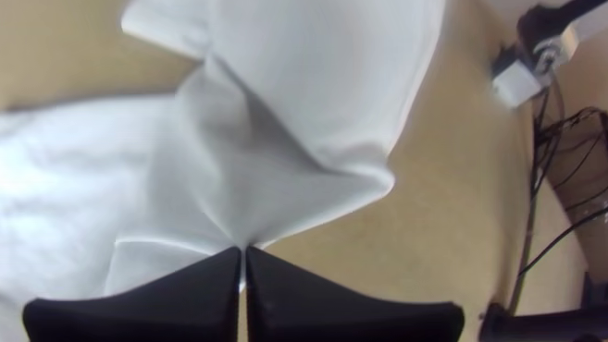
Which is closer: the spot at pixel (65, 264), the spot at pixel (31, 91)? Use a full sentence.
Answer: Of the two, the spot at pixel (65, 264) and the spot at pixel (31, 91), the one nearest the camera is the spot at pixel (65, 264).
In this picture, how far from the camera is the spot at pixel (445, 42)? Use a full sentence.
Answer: From the viewpoint of this photo, the spot at pixel (445, 42) is 378 millimetres away.
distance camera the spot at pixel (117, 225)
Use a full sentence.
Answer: The image puts the spot at pixel (117, 225) at a depth of 164 millimetres.
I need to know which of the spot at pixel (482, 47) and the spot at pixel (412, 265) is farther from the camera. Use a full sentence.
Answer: Comparing the spot at pixel (412, 265) and the spot at pixel (482, 47), the more distant object is the spot at pixel (482, 47).
